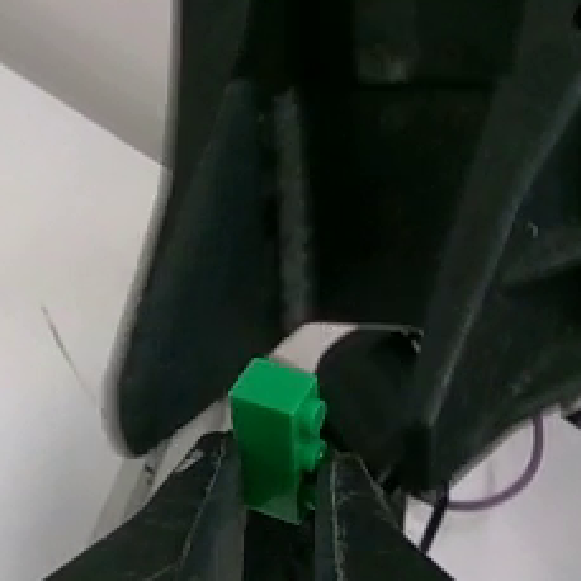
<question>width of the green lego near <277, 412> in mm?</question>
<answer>I'd say 12 millimeters.</answer>
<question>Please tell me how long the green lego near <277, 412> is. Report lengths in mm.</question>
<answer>close to 22 millimeters</answer>
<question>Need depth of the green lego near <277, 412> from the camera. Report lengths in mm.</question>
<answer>Roughly 133 millimeters.</answer>
